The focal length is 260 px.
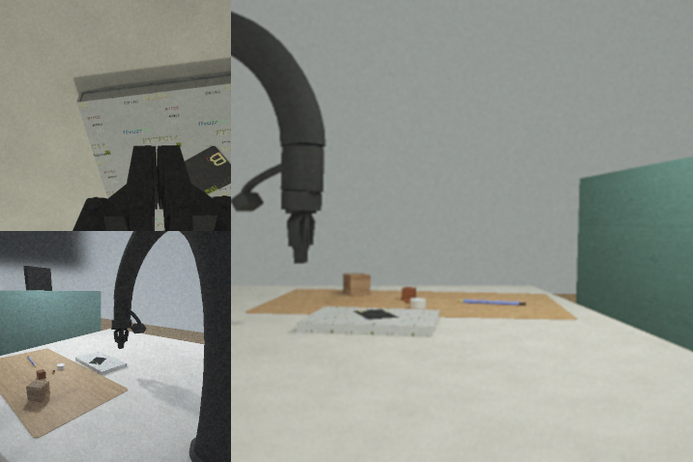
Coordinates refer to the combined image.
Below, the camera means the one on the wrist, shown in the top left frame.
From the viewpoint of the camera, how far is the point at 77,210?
315 mm

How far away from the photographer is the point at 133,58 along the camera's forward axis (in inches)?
7.93

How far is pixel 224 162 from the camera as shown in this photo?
0.770 ft

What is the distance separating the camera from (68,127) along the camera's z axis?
0.244 metres

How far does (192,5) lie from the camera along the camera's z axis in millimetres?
176

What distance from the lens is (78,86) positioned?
0.219 metres

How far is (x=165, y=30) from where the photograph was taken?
0.187 meters

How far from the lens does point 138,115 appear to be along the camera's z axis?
212mm

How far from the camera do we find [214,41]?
0.189 meters
